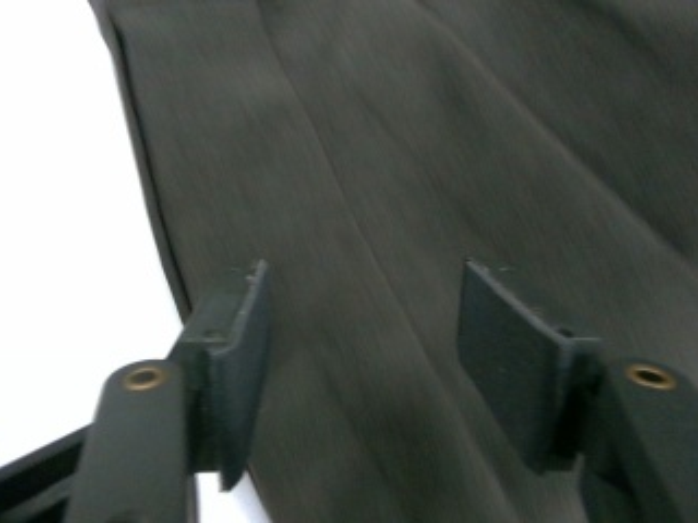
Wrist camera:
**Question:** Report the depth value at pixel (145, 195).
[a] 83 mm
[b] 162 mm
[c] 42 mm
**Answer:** b

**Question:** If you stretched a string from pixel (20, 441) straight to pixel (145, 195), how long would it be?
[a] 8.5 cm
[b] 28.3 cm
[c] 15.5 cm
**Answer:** a

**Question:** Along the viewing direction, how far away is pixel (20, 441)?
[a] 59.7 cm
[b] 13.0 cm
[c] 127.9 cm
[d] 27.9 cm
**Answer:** b

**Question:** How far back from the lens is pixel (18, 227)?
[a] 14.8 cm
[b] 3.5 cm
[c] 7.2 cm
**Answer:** a

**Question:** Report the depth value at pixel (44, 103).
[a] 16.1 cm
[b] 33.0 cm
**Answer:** a

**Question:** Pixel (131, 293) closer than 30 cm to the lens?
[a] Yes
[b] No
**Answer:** a

